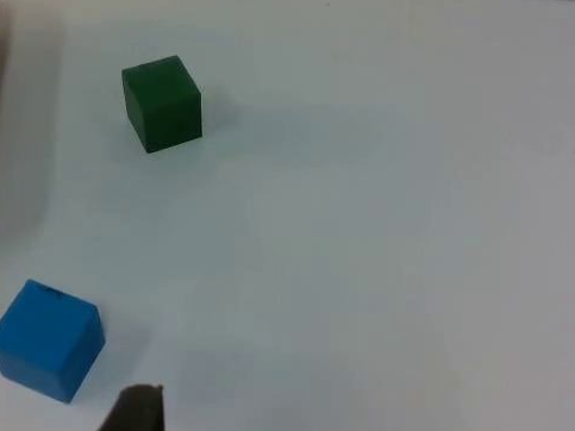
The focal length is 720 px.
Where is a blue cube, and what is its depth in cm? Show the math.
Position in the image: (47, 339)
Edges: (3, 317), (93, 363)
Apparent size = sqrt((93 - 3)**2 + (363 - 317)**2) = 101 px
Actual size ~ 6.5 cm
Distance from the camera = focal length * actual size / apparent size = 720 * 6.5 / 101 = 46.3 cm
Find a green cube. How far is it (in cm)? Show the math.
Position in the image: (163, 98)
Edges: (152, 62), (175, 144)
Apparent size = sqrt((175 - 152)**2 + (144 - 62)**2) = 85 px
Actual size ~ 6.5 cm
Distance from the camera = focal length * actual size / apparent size = 720 * 6.5 / 85 = 55.1 cm
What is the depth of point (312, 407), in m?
0.453
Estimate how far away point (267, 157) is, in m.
0.578
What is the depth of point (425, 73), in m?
0.633
